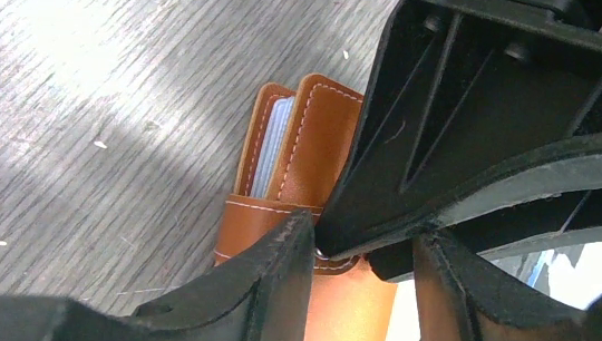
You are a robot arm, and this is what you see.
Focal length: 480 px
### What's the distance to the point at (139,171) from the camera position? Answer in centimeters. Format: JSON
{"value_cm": 15.2}

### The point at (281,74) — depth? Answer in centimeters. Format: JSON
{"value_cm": 17.4}

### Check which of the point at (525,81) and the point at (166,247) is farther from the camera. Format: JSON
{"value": "point at (166,247)"}

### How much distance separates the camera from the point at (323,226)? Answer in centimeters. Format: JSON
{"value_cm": 14.7}

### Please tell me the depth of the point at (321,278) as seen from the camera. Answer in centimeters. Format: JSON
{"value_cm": 16.1}

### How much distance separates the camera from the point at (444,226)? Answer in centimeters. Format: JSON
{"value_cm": 11.9}

